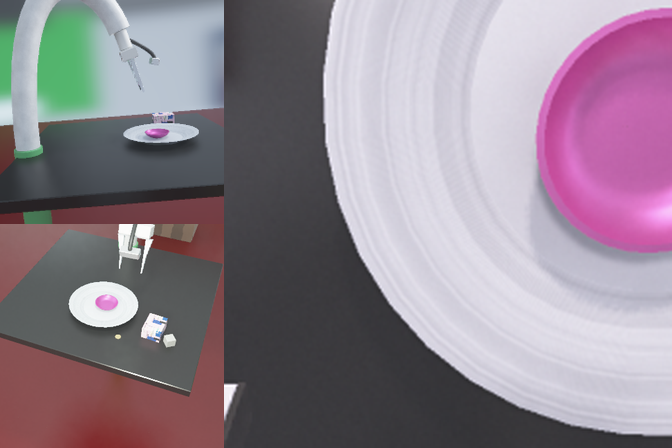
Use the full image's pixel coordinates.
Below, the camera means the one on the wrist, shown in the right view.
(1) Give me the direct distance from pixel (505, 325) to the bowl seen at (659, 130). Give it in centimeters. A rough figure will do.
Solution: 10 cm or so.
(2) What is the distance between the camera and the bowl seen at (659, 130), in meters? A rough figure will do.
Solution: Maybe 0.24 m.
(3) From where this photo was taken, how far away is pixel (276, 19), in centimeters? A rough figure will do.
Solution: That's 24 cm.
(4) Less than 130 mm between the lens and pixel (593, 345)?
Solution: No.
